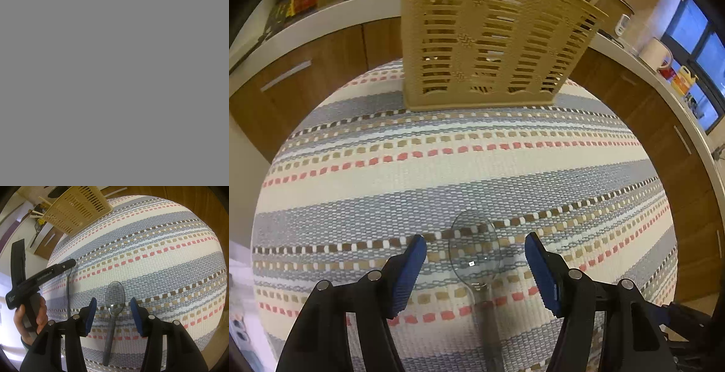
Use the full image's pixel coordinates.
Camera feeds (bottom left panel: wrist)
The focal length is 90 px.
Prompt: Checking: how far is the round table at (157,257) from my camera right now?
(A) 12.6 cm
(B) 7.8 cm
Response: A

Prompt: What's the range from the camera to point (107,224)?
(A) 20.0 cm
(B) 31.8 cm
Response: A

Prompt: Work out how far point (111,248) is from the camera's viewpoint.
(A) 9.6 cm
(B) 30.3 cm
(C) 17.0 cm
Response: C

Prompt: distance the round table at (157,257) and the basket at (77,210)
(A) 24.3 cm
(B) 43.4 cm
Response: A

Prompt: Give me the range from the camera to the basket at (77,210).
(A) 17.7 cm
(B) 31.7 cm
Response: A

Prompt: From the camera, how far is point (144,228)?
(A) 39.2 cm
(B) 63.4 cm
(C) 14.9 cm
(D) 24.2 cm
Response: C

